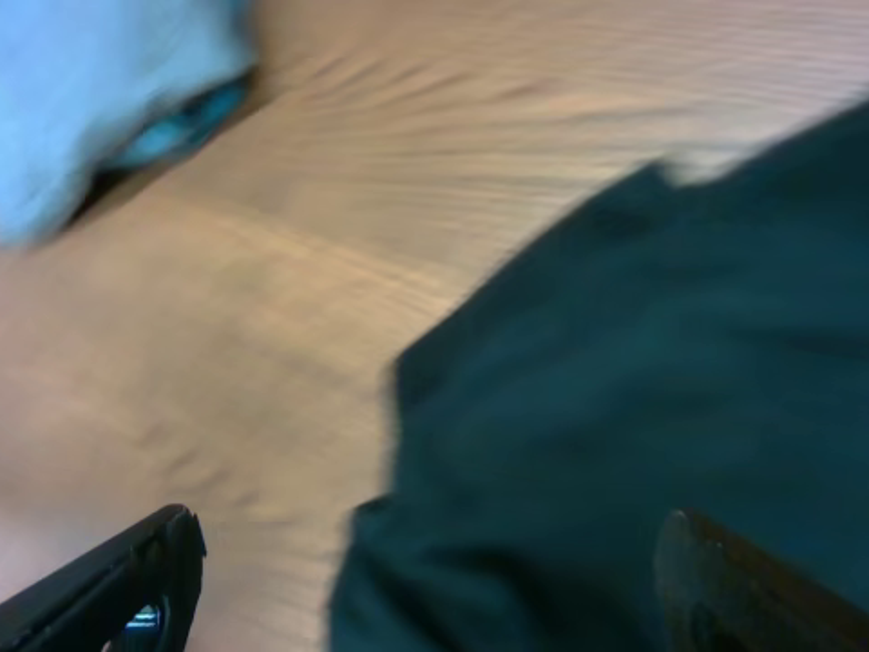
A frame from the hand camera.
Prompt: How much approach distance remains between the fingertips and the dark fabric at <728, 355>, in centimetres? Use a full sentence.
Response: Ignoring sideways offset, the dark fabric at <728, 355> is ahead of the fingertips along the approach axis by 16.6 cm.

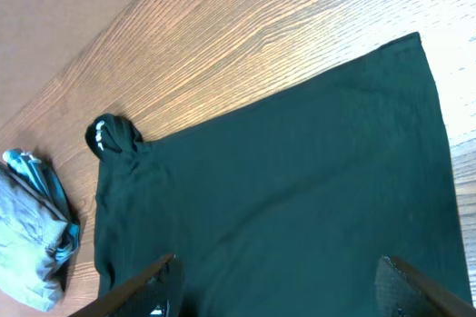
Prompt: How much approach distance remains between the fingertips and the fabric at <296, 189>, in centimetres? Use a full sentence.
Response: Ignoring sideways offset, the fabric at <296, 189> is ahead of the fingertips along the approach axis by 22.6 cm.

